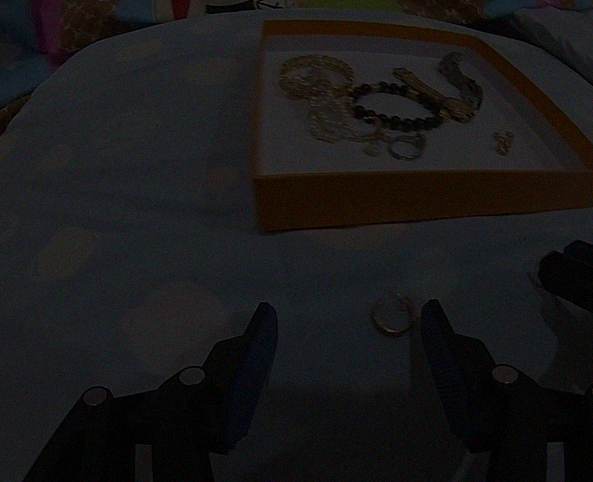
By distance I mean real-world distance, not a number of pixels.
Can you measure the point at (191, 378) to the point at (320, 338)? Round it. Straight line: 2in.
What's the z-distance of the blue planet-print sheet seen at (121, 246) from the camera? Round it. It's roughly 6in from the lens.
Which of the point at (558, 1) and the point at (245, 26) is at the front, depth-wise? The point at (245, 26), it seems.
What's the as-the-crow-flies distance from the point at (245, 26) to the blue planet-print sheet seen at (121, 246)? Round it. About 11in, straight-line.
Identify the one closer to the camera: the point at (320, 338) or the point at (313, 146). Looks like the point at (320, 338).
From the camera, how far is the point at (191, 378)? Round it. 3in.
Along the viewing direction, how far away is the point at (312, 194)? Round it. Depth: 5in.
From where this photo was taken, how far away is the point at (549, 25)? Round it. It's roughly 13in from the lens.
